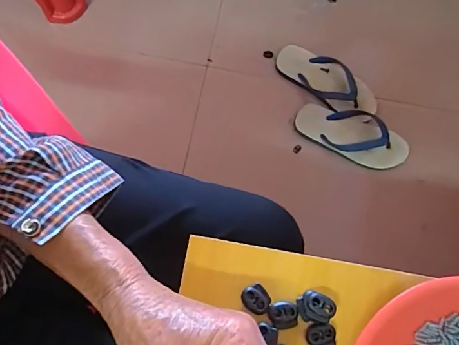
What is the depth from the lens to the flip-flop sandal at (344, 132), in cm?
88.7
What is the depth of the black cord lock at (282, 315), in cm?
31.4
